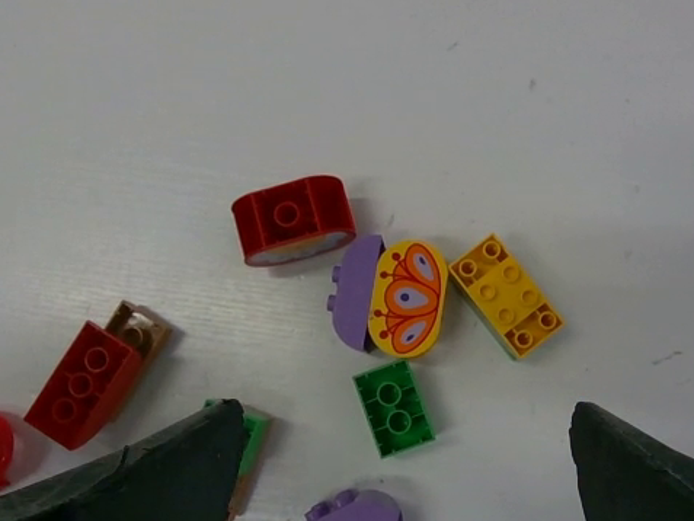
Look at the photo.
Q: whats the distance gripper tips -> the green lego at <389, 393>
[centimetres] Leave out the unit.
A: 16.9
